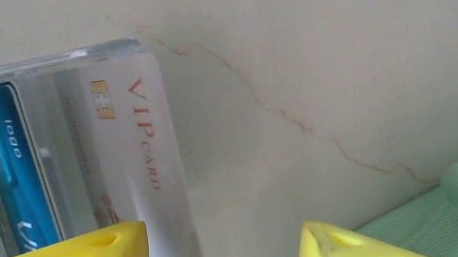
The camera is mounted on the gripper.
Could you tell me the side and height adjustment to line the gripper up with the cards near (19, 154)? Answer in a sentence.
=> Getting the TCP in line with the cards near (19, 154) takes 2.3 inches to the left and 0.5 inches up.
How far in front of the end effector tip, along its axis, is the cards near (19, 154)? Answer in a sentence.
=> Along where the gripper points, the separation between its tips and the cards near (19, 154) is 0.7 inches.
